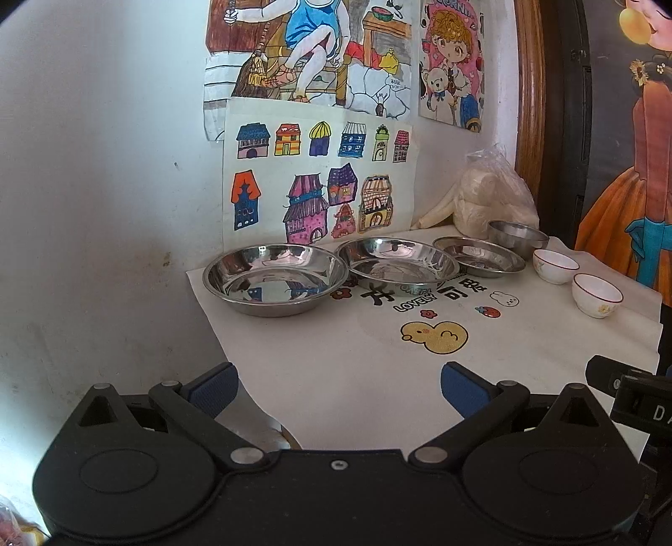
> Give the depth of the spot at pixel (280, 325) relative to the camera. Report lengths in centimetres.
The spot at pixel (280, 325) is at a depth of 30.5 cm.
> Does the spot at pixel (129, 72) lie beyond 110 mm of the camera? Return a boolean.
True
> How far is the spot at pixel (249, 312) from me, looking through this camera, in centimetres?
The range from the camera to the spot at pixel (249, 312) is 30.9 cm.
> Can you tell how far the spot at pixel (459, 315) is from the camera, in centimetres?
From the lens, the spot at pixel (459, 315) is about 33.7 cm away.
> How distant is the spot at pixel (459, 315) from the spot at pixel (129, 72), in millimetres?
Going straight from the spot at pixel (129, 72) to the spot at pixel (459, 315) covers 489 mm.
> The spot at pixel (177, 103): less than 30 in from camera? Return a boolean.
True
